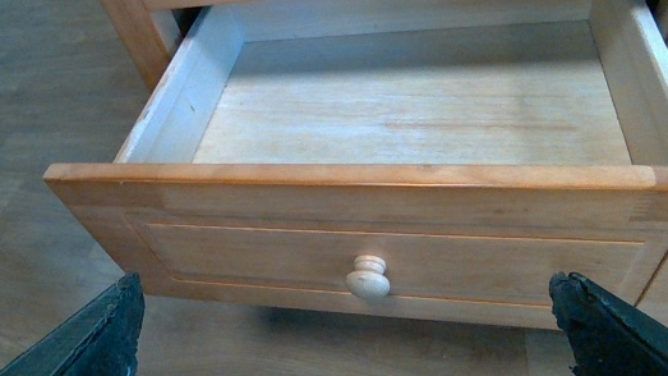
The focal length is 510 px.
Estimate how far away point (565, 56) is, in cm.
42.4
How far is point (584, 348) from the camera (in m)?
0.09
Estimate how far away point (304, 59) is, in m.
0.50
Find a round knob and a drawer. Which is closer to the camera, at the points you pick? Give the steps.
Round knob: at (367, 280), depth ≈ 28.1 cm
Drawer: at (492, 138), depth ≈ 38.5 cm
Comparison: 28.1 < 38.5
Closer to the camera: round knob
